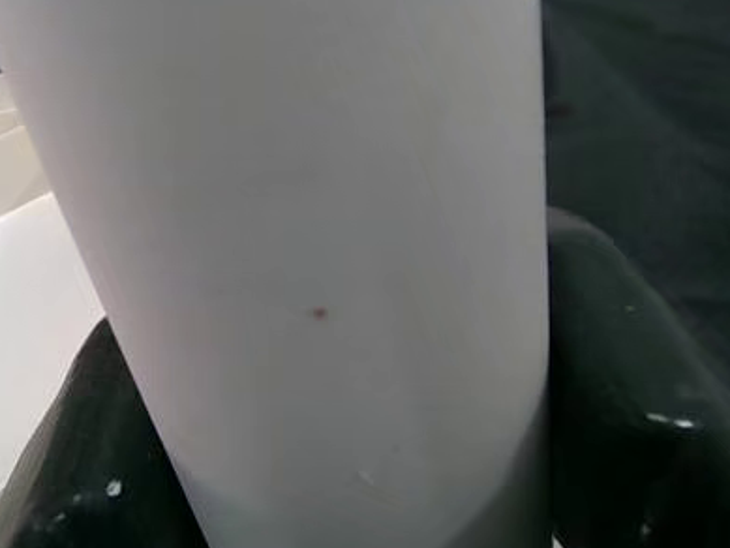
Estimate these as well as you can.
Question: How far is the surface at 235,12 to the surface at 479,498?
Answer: 4.3 cm

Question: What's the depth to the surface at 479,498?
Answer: 6.5 cm

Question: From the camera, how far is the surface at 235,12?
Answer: 4.9 cm

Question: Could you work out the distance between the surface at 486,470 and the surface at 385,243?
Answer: 2.2 cm

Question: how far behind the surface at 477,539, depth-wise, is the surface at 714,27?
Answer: 37.2 cm

